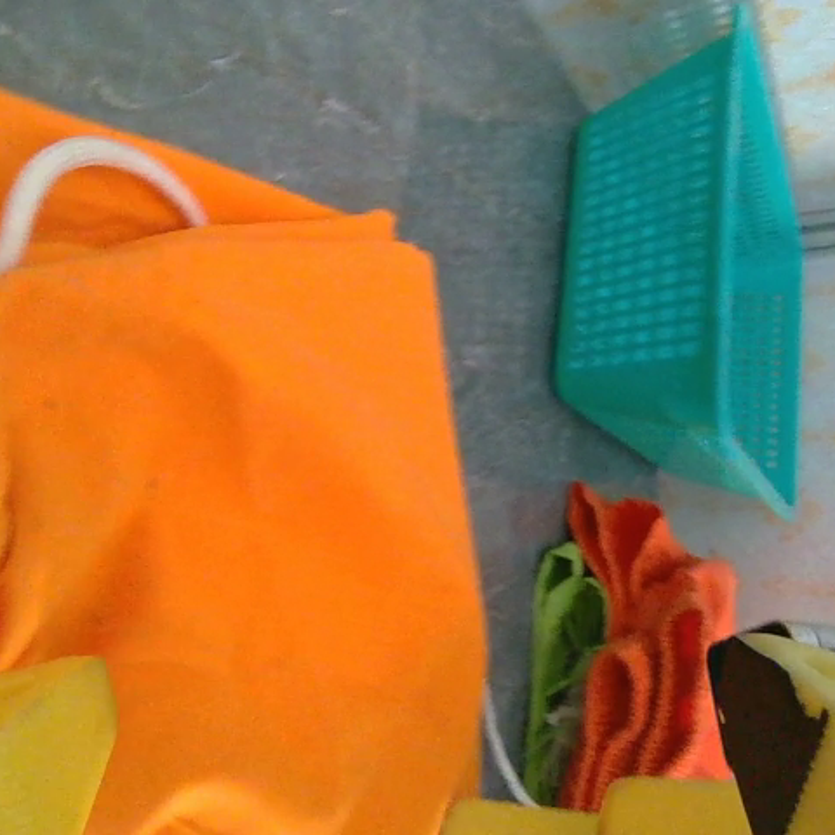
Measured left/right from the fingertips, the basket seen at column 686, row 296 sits 0.141 metres to the right.
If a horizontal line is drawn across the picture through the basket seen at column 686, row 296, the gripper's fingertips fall below it.
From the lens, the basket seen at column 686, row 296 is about 0.354 metres away.
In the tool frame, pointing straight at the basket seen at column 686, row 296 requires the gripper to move down.
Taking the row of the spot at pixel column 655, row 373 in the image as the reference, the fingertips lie below it.
